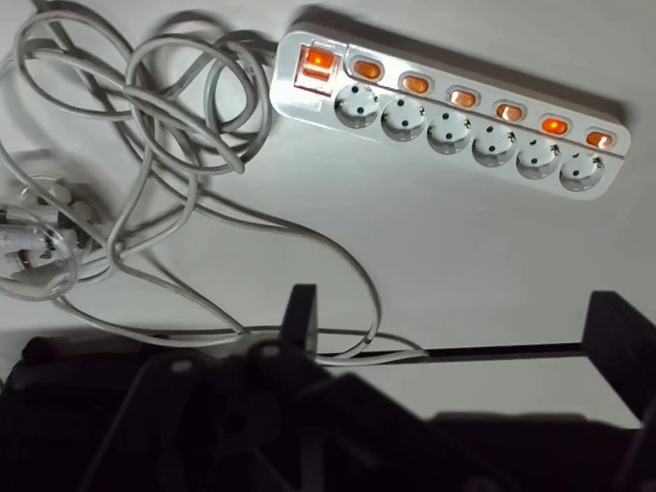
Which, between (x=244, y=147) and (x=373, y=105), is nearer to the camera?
(x=373, y=105)

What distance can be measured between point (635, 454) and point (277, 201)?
0.479m

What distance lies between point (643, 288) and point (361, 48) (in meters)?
0.417

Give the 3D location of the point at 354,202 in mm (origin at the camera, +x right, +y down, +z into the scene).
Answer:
(28, -45, 525)

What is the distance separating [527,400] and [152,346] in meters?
0.513

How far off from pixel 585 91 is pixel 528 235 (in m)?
0.156

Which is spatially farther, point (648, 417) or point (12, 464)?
point (12, 464)

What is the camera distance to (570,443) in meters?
0.087

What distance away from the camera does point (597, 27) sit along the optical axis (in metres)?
0.407

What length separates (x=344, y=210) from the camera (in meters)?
0.531

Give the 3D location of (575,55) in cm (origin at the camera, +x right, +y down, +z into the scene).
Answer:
(21.3, -16.5, 42.0)

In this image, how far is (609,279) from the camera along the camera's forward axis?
1.794 feet

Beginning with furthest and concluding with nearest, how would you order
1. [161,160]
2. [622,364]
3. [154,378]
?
[161,160] → [622,364] → [154,378]

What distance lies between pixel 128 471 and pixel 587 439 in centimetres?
7.9

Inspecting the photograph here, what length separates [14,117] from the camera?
0.515 meters

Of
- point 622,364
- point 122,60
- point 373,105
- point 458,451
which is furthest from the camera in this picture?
point 122,60

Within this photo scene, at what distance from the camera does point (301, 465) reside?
0.334ft

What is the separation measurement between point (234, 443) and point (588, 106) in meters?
0.451

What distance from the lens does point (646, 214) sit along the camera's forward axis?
497 millimetres

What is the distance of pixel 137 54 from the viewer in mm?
430

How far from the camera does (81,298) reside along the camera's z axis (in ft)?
2.115

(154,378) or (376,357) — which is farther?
(376,357)

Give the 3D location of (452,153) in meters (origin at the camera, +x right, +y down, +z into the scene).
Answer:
(0.113, -0.084, 0.447)
